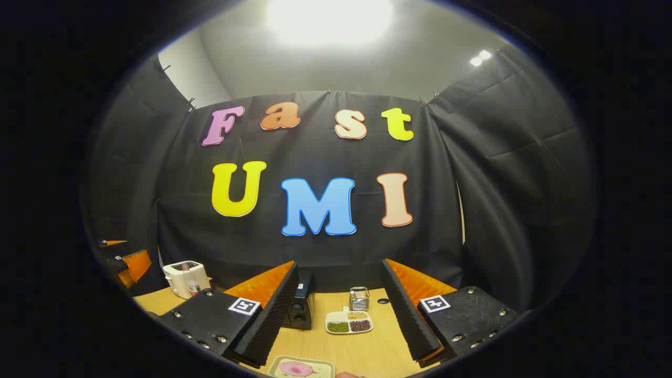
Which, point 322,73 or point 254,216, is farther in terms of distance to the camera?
point 322,73

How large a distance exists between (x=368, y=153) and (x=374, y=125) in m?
0.210

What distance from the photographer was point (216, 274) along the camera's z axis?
2.199 feet

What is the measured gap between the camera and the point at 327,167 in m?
0.790

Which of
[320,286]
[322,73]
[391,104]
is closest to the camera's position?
[320,286]

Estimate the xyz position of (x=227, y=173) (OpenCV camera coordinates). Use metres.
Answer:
(-0.595, -0.119, 0.763)

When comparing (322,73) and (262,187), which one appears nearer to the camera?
(262,187)

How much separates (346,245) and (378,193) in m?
0.319

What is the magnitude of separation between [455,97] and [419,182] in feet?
2.191

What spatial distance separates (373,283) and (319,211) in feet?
1.618

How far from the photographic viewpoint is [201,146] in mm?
764

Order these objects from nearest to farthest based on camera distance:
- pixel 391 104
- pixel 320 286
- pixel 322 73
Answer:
pixel 320 286 < pixel 391 104 < pixel 322 73

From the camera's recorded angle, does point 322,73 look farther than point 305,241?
Yes

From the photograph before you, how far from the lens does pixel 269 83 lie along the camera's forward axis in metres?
1.676

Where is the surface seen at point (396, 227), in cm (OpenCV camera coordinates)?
(28.9, 19.3, 77.0)

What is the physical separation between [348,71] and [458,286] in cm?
254.7

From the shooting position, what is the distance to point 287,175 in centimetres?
77.1

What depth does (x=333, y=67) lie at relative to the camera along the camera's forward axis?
1.502 meters

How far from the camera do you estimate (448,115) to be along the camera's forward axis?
75.7 cm

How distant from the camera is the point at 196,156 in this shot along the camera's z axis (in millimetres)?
748

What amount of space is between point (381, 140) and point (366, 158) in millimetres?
154

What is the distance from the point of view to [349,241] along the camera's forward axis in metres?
0.742

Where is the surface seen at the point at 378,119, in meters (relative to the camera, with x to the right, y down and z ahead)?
(0.236, -0.479, 0.869)
